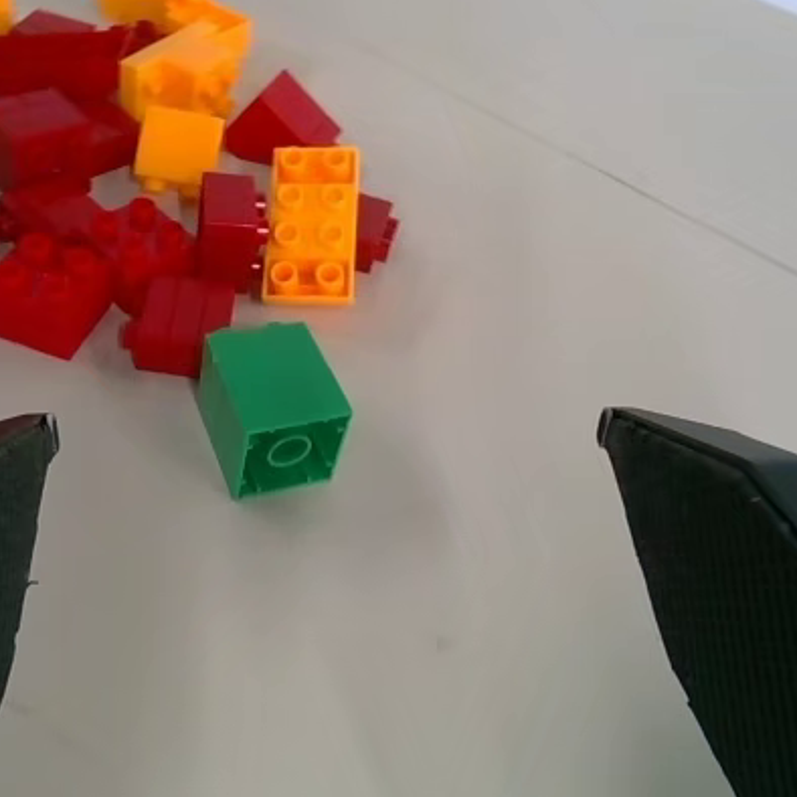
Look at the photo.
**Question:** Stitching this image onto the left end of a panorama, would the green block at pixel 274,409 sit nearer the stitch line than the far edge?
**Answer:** no

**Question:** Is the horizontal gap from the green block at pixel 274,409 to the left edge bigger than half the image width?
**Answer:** no

